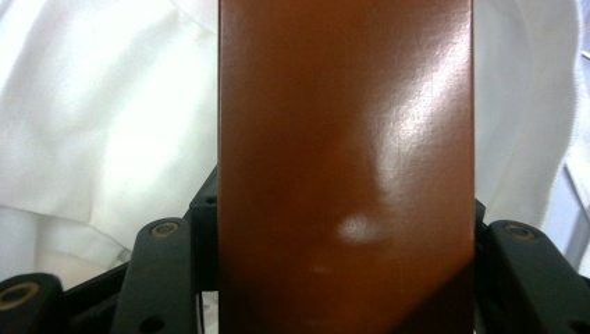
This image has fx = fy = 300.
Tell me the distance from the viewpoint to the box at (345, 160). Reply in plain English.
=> Approximately 6.9 cm.
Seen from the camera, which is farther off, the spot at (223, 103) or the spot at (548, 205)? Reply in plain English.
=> the spot at (548, 205)
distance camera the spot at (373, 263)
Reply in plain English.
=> Its depth is about 6.9 cm.
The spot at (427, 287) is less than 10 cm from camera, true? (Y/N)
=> Y.
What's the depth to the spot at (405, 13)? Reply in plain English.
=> Maybe 6.8 cm.
